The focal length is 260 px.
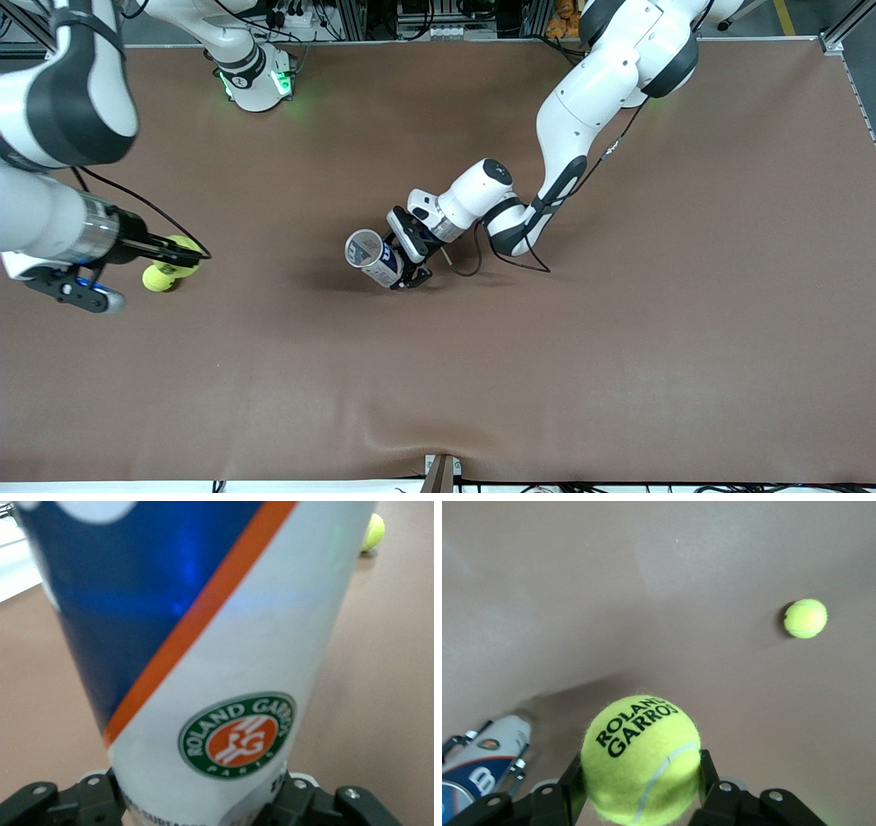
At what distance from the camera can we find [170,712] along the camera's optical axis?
69mm

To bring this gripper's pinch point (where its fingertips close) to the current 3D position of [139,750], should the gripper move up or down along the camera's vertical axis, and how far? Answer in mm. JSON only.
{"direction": "up", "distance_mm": 36}

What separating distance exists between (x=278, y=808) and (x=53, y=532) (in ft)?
0.33

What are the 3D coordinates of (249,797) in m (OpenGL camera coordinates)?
(0.011, -0.046, -0.092)

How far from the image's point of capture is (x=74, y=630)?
0.222 ft

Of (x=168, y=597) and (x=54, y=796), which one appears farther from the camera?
(x=54, y=796)

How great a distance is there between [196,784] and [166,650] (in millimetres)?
47

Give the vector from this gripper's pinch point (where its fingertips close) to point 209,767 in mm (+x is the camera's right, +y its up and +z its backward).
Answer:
(7, 32, 85)

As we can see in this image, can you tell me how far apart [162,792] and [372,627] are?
1.199 feet

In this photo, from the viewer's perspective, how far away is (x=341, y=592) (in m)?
0.18

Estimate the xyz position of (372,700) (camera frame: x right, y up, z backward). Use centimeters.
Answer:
(16.0, -3.6, -27.2)

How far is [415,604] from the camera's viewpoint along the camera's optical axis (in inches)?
15.55

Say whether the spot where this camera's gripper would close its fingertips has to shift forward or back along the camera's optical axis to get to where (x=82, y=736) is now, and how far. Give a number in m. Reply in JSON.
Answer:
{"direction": "forward", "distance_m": 0.082}

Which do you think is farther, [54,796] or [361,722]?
[361,722]

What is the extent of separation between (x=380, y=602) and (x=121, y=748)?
0.44 metres

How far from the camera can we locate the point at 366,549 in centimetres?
52.4

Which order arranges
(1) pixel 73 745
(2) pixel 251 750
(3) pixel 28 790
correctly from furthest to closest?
1. (1) pixel 73 745
2. (3) pixel 28 790
3. (2) pixel 251 750

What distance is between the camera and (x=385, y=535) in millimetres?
586

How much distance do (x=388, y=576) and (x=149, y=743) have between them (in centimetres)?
52.3

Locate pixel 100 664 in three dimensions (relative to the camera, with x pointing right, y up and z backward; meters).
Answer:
(-0.031, 0.000, -0.068)

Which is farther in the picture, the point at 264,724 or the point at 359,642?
the point at 359,642

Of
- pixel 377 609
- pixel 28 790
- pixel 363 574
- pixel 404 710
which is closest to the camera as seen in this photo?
pixel 28 790

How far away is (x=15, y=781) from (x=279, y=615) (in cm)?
26.4

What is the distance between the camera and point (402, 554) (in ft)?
1.69

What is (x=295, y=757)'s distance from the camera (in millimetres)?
232

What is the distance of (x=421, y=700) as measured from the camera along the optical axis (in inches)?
10.74

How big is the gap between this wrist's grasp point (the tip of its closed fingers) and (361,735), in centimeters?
16.5
